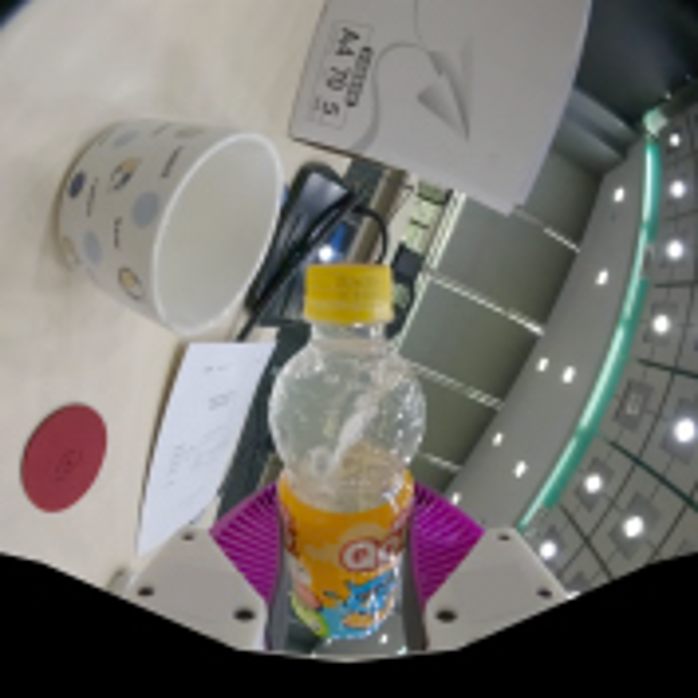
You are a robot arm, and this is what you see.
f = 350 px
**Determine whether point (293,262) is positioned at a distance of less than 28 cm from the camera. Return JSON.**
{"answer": false}

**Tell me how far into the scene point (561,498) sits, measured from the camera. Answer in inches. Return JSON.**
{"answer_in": 101.0}

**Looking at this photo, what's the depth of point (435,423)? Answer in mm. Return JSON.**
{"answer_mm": 5450}

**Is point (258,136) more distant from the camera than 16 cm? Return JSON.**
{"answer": false}

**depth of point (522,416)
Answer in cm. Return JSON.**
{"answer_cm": 417.7}

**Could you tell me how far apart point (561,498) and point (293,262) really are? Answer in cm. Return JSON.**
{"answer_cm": 337.6}

